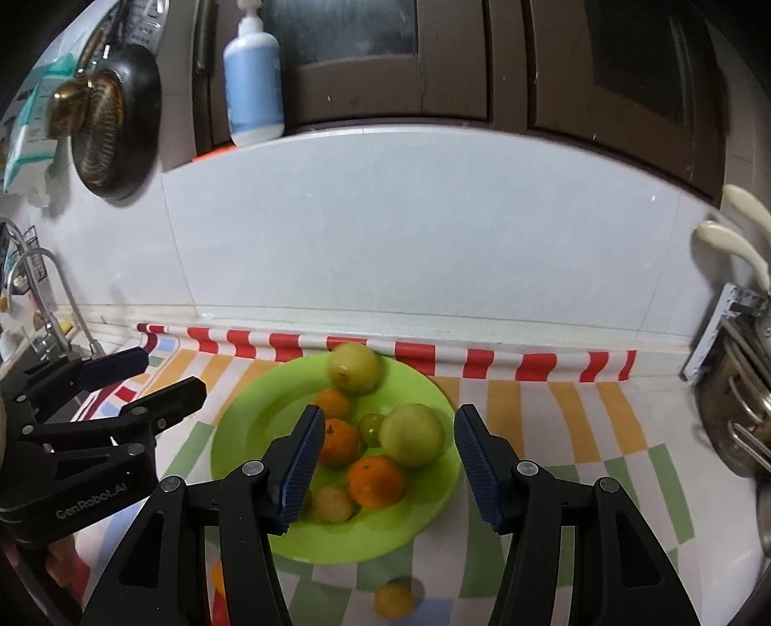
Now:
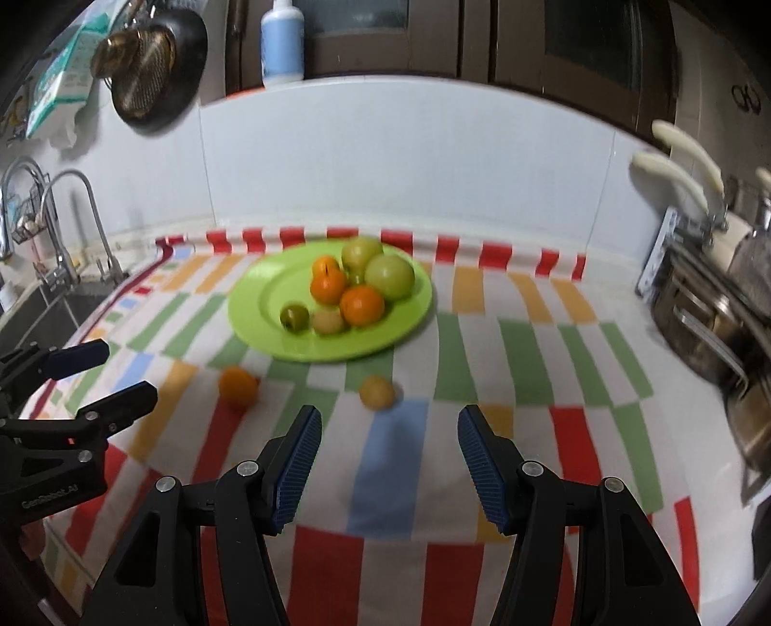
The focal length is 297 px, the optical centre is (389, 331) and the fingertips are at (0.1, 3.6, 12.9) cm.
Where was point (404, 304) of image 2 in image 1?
[428, 475]
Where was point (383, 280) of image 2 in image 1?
[402, 444]
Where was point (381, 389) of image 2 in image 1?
[398, 604]
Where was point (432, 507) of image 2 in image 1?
out of view
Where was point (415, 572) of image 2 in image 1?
out of view
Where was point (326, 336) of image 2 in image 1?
[331, 527]
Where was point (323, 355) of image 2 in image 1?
[329, 559]
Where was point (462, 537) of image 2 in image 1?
out of view
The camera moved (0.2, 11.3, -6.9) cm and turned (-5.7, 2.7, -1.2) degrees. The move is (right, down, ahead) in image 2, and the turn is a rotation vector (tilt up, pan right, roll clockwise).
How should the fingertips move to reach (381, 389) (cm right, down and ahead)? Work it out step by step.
Match in image 1: (398, 604)
Lens distortion: too large to triangulate
Depth by eye ~ 20.5 cm
Right of the camera = (x - centre x) * depth / focal length = (381 - 389) * 20.5 / 297 = -0.6 cm
Down from the camera = (y - centre y) * depth / focal length = (389 - 331) * 20.5 / 297 = 4.0 cm
From the fingertips = (right, down, depth) - fingertips = (-0.6, 4.0, 20.5) - (0.1, 3.6, 12.9) = (-0.7, 0.4, 7.6) cm
Between the fingers? no
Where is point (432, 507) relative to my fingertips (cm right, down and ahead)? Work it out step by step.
Match in image 1: out of view, so can't triangulate
Depth by eye ~ 15.9 cm
Right of the camera ~ 2.7 cm
Down from the camera ~ 10.9 cm
From the fingertips = (right, down, depth) - fingertips = (2.7, 10.9, 15.9) - (0.1, 3.6, 12.9) = (2.6, 7.3, 3.0) cm
Between the fingers? no
